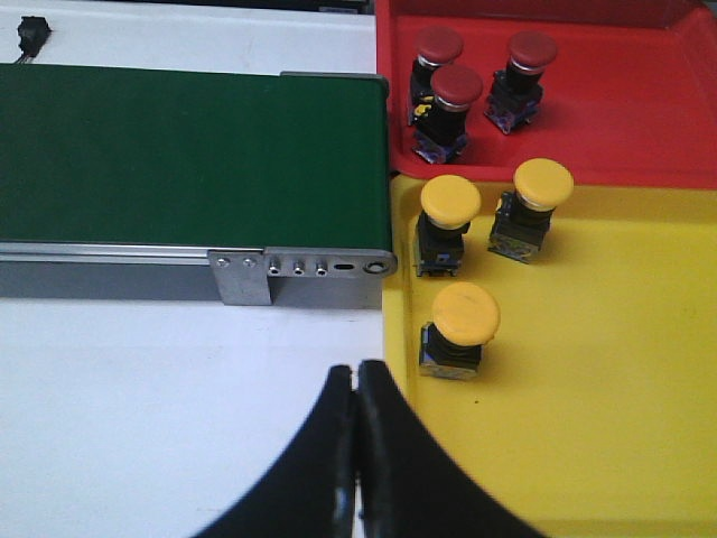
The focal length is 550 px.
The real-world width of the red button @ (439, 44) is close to 3.4 centimetres.
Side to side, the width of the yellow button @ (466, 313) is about 3.6 centimetres.
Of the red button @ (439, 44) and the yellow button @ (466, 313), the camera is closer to the yellow button.
